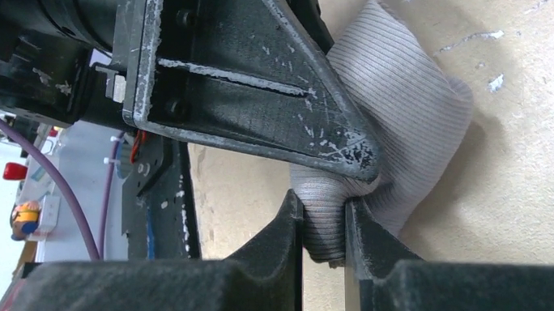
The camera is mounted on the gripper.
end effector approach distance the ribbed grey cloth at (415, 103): 9 millimetres
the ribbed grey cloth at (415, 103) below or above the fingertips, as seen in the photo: above
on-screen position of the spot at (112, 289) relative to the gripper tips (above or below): below
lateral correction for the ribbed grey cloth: right
